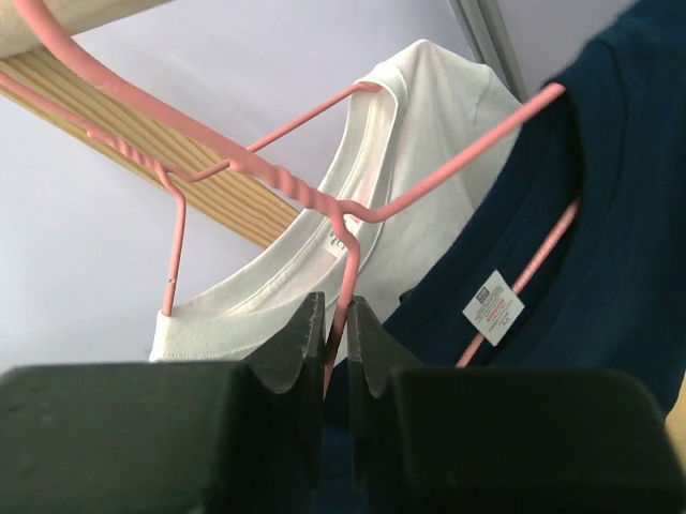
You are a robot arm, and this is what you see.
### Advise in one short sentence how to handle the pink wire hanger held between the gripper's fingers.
Grip it firmly but gently and move it slowly so the thin wire doesn't bend or snag the fabric.

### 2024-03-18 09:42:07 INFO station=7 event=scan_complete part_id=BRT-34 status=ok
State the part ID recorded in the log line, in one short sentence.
The recorded part ID is BRT-34.

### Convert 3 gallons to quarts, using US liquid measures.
12 quarts

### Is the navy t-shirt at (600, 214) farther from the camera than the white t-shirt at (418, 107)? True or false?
False

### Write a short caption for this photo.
Gripper handling garments on pink hangers

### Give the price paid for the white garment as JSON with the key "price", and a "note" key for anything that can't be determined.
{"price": null, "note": "The photo doesn't show what was paid for it, so I can't tell."}

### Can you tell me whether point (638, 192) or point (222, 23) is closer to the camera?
Point (638, 192)

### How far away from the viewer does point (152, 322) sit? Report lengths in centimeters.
50 centimeters

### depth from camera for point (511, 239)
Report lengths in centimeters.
18 centimeters

